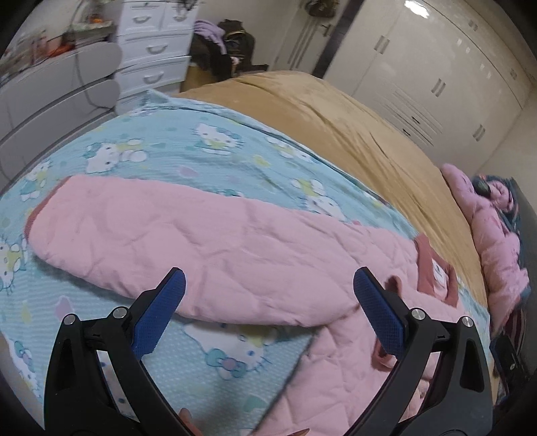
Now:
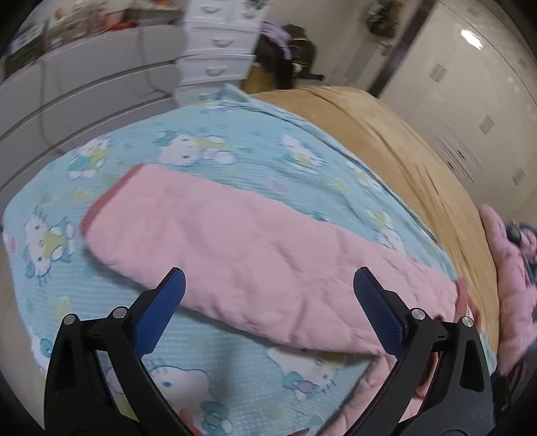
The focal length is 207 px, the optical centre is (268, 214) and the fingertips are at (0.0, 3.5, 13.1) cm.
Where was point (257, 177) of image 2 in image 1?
[167, 167]
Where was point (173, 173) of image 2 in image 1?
[93, 178]
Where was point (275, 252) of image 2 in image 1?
[173, 229]
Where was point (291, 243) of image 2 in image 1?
[189, 219]
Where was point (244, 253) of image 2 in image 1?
[142, 233]
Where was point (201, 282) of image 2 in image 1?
[106, 261]
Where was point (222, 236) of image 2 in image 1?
[124, 222]
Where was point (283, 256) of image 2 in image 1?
[181, 232]
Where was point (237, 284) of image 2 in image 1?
[136, 261]
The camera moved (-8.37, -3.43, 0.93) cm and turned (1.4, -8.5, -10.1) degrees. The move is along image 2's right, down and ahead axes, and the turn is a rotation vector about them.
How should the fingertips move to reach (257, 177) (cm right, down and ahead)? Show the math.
Same point in image 1: (167, 167)
Lens distortion: too large to triangulate
Depth ≈ 31.4 cm
Right of the camera = (x − centre x) × depth / focal length = (257 − 268) × 31.4 / 207 = -1.7 cm
Down from the camera = (y − centre y) × depth / focal length = (177 − 214) × 31.4 / 207 = -5.6 cm
Offset = (right, down, depth) − fingertips = (-1.7, -5.6, 31.4) − (0.0, 3.5, 13.1) = (-1.7, -9.1, 18.3) cm
Would closing now pinch that exact spot? no
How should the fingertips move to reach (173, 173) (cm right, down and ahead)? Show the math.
Same point in image 1: (93, 178)
Lens distortion: too large to triangulate
Depth ≈ 23.8 cm
Right of the camera ≈ -11.9 cm
Down from the camera ≈ -5.1 cm
Offset = (right, down, depth) − fingertips = (-11.9, -5.1, 23.8) − (0.0, 3.5, 13.1) = (-11.9, -8.6, 10.7) cm
Would closing now pinch that exact spot? no
